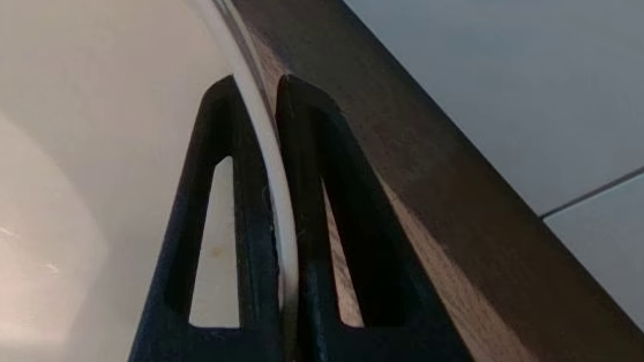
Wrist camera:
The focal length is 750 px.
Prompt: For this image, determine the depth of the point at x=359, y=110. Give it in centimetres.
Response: about 80.0cm

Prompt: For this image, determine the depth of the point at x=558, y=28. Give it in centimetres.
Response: about 50.6cm

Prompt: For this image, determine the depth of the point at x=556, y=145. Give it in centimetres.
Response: about 58.9cm

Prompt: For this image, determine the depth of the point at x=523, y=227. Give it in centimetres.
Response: about 79.6cm

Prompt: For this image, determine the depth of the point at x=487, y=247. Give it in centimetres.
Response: about 78.4cm

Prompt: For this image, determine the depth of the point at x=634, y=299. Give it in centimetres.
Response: about 64.3cm

